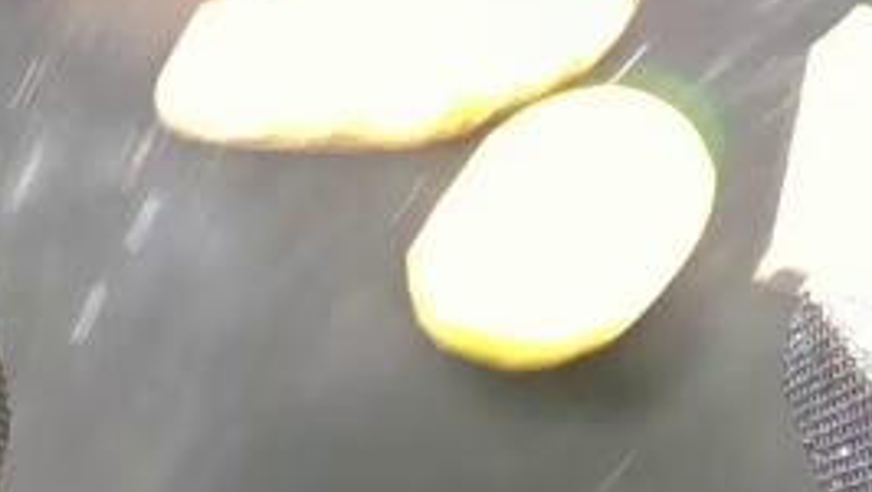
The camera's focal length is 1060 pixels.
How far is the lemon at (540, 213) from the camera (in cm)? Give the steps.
Actual span ~ 6.4 cm
Endpoints: (473, 158), (650, 303)
Span in pixels = sqrt((650 - 473)**2 + (303 - 158)**2) = 229 px
Depth = focal length * actual span / span in pixels = 1060 * 6.4 / 229 = 29.6 cm
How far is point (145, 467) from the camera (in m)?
0.302
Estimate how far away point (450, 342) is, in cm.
32.2
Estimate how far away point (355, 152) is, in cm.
35.9
